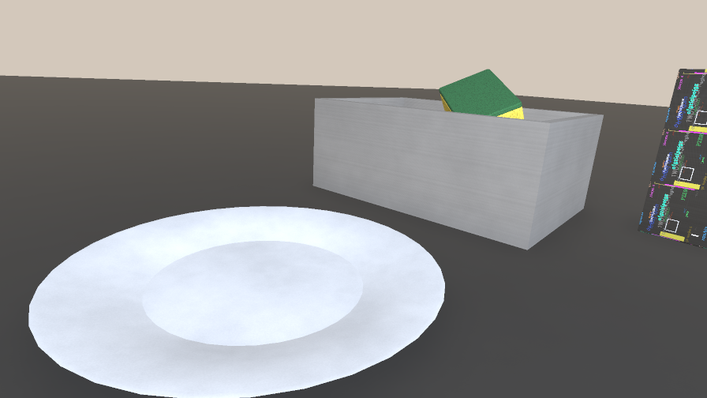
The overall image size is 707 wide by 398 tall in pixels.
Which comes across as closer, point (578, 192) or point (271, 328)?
point (271, 328)

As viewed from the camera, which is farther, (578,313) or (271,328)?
(578,313)

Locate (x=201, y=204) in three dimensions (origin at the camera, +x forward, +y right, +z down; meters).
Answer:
(0.482, -0.175, 0.007)

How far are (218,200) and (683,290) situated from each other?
1.513 feet

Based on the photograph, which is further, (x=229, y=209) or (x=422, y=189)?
(x=422, y=189)

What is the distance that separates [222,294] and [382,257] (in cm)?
12.7

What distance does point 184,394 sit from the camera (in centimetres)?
17.7

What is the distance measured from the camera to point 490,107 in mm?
465

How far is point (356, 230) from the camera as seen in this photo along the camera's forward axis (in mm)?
388

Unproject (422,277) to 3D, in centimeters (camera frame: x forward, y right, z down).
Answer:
(29.8, 4.9, 5.6)

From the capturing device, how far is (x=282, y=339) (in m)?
0.241

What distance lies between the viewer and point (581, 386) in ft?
0.725

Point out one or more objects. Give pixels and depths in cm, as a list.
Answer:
- plate [237, 302]: 27.6 cm

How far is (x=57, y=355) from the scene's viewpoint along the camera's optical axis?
19.7 centimetres

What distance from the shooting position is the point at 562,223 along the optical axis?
47.6cm

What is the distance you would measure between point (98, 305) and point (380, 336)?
6.76 inches

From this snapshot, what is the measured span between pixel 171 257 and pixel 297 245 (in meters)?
0.103

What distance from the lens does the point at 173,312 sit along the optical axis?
0.262 meters
